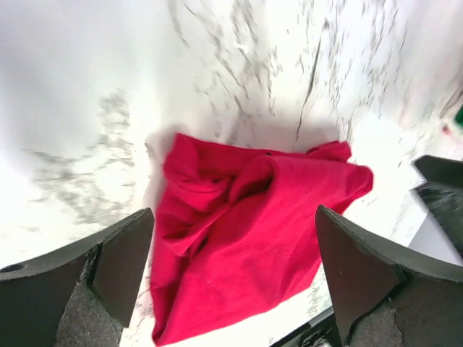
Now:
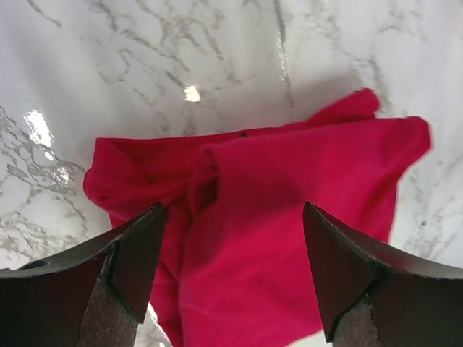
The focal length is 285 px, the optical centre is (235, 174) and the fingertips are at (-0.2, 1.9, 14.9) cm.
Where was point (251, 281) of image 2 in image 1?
[245, 262]
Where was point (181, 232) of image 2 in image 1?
[216, 216]
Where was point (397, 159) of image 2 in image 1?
[353, 192]
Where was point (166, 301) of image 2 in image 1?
[171, 270]
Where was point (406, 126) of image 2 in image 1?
[361, 173]
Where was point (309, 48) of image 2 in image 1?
[319, 104]
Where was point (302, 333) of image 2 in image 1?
[260, 310]
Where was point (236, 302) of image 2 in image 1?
[230, 280]
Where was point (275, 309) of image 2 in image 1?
[251, 289]
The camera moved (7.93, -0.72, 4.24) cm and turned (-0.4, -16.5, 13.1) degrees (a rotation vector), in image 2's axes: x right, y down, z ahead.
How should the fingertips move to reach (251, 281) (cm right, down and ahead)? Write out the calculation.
Match in image 1: (245, 262)
Lens distortion: small
Without the rotation = (245, 262) rotated by (0.4, 16.5, -13.1) degrees = (351, 251)
Disparity in x = 351 - 251 = 100 px
Pixels from centre = 351 - 235 = 116 px
Depth = (focal length * move right - pixels from centre * move ahead) / disparity = (285 * 7.93 - 116 * 4.24) / 100 = (2260.05 - 491.84) / 100 = 1768.21 / 100 = 17.7 cm
Right of the camera = (x - centre x) * depth / focal length = (251 - 235) * 17.7 / 285 = 1.0 cm
Down from the camera = (y - centre y) * depth / focal length = (281 - 174) * 17.7 / 285 = 6.6 cm
Offset = (right, down, depth) - fingertips = (1.0, 6.6, 17.7) - (-0.2, 1.9, 14.9) = (1.2, 4.7, 2.8) cm
Would the fingertips close on that exact spot? no
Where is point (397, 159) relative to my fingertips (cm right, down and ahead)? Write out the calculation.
Match in image 1: (353, 192)
Lens distortion: small
Without the rotation = (353, 192) rotated by (0.4, 16.5, -13.1) degrees = (466, 150)
Disparity in x = 466 - 397 = 69 px
Pixels from centre = 466 - 235 = 231 px
Depth = (focal length * move right - pixels from centre * move ahead) / disparity = (285 * 7.93 - 231 * 4.24) / 69 = (2260.05 - 979.44) / 69 = 1280.61 / 69 = 18.6 cm
Right of the camera = (x - centre x) * depth / focal length = (397 - 235) * 18.6 / 285 = 10.6 cm
Down from the camera = (y - centre y) * depth / focal length = (159 - 174) * 18.6 / 285 = -1.0 cm
Offset = (right, down, depth) - fingertips = (10.6, -1.0, 18.6) - (-0.2, 1.9, 14.9) = (10.8, -2.9, 3.7) cm
Would the fingertips close on that exact spot? no
